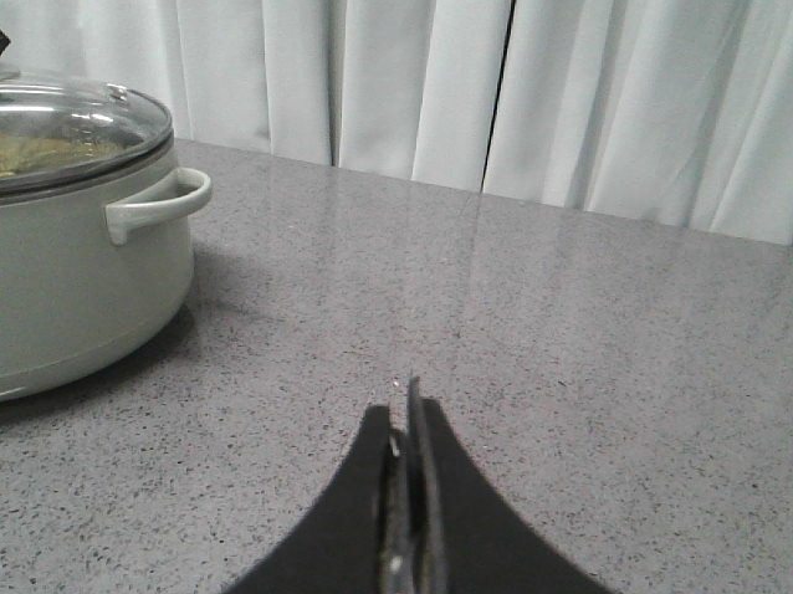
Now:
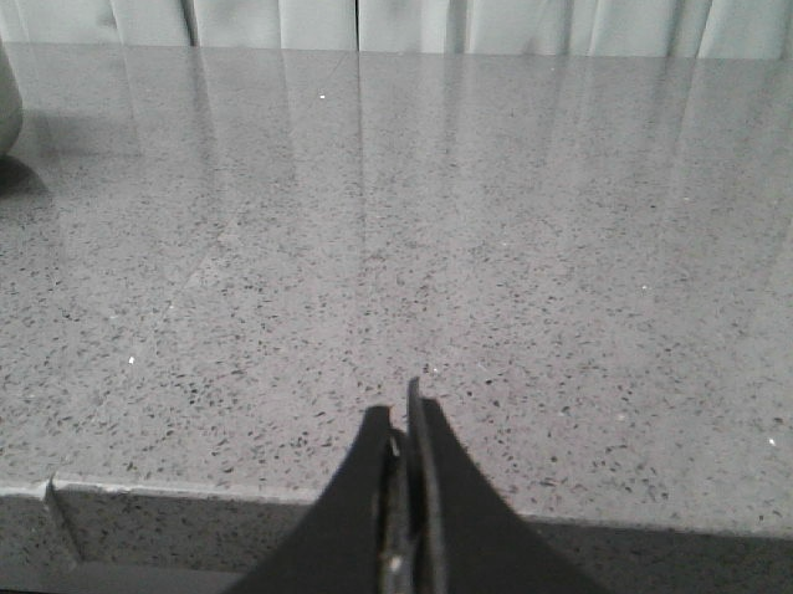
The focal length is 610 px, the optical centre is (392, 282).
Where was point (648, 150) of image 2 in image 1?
[757, 394]
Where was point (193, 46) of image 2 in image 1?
[332, 166]
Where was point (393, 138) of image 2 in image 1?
[506, 330]
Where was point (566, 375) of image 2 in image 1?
out of view
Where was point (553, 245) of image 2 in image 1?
[649, 522]
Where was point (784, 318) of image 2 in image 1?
out of view
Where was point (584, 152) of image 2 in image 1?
[692, 384]
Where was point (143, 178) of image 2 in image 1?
[283, 351]
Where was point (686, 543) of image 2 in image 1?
out of view
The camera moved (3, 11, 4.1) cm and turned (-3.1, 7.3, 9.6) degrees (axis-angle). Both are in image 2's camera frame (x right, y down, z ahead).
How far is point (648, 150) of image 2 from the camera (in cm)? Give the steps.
Match in image 1: (757, 394)
Lens distortion: small
With the camera's turn undone = (757, 394) rotated by (3.1, -7.3, -9.6) degrees = (667, 303)
Disparity in y = 303 - 150 = 153 px
Pixels from centre = 303 - 282 = 21 px
Depth = (focal length * move down - pixels from centre * move ahead) / disparity = (610 * 11 - 21 * 4.1) / 153 = (6710 - 86.1) / 153 = 6623.9 / 153 = 43.3 cm
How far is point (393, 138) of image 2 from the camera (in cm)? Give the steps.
Match in image 1: (506, 330)
Lens distortion: small
With the camera's turn undone = (506, 330) rotated by (3.1, -7.3, -9.6) degrees = (431, 284)
Disparity in y = 284 - 138 = 146 px
Pixels from centre = 284 - 282 = 2 px
Depth = (focal length * move down - pixels from centre * move ahead) / disparity = (610 * 11 - 2 * 4.1) / 146 = (6710 - 8.2) / 146 = 6701.8 / 146 = 45.9 cm
